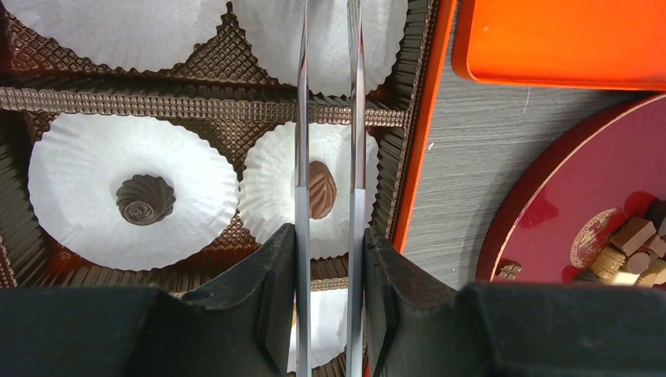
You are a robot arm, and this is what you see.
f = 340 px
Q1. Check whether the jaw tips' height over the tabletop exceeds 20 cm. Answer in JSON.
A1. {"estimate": false}

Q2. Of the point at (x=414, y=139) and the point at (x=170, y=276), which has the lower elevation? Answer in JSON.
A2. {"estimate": "point at (x=170, y=276)"}

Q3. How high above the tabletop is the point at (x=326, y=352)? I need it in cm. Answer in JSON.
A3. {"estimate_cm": 1.5}

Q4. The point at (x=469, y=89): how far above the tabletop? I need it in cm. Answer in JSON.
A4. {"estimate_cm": 0.0}

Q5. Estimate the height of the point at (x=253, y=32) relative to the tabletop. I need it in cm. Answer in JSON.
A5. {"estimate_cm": 1.7}

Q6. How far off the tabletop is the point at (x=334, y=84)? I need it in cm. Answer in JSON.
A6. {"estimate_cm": 1.7}

